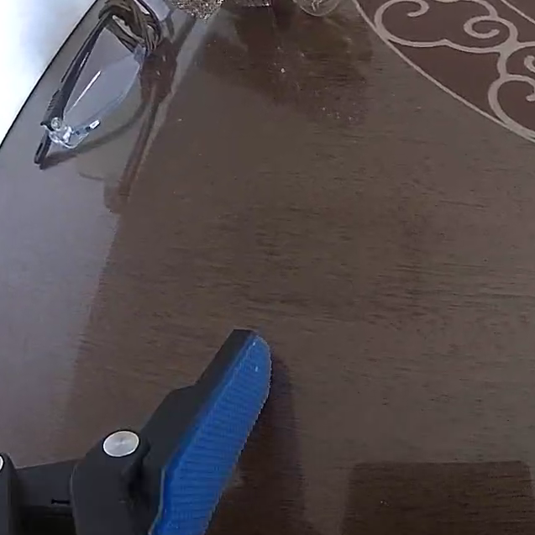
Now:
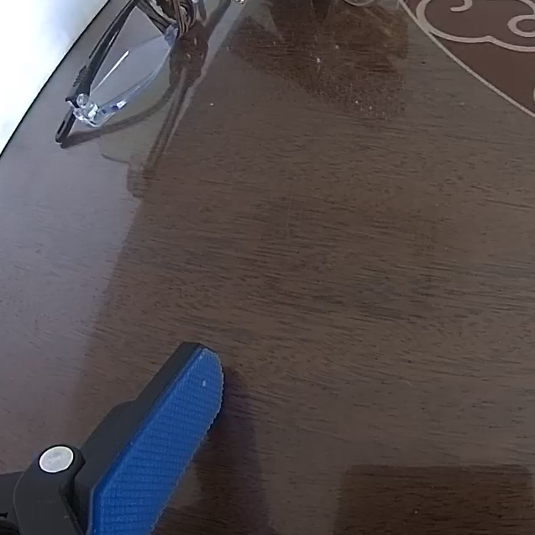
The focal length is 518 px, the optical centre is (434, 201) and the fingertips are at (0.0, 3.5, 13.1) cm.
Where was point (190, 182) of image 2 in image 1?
[163, 197]
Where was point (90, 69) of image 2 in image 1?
[63, 91]
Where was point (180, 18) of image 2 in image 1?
[147, 37]
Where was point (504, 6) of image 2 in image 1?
[460, 8]
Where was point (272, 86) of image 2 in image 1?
[239, 99]
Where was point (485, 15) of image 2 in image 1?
[441, 18]
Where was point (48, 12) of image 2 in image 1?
[21, 35]
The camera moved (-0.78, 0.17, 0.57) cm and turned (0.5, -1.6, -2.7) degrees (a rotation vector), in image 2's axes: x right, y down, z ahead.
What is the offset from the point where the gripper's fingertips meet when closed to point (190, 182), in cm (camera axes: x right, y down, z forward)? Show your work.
Same point in image 1: (163, 197)
Lens distortion: too large to triangulate
Depth by eye ≈ 14.7 cm
Right of the camera ≈ -7.5 cm
Down from the camera ≈ -0.6 cm
Offset = (right, down, depth) − fingertips = (-7.5, -0.6, 14.7) − (0.0, 3.5, 13.1) = (-7.5, -4.1, 1.6) cm
Between the fingers? no
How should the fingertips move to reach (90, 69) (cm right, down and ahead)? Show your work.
Same point in image 1: (63, 91)
Lens distortion: too large to triangulate
Depth by eye ≈ 13.8 cm
Right of the camera ≈ -11.3 cm
Down from the camera ≈ -4.3 cm
Offset = (right, down, depth) − fingertips = (-11.3, -4.3, 13.8) − (0.0, 3.5, 13.1) = (-11.3, -7.8, 0.7) cm
Between the fingers? no
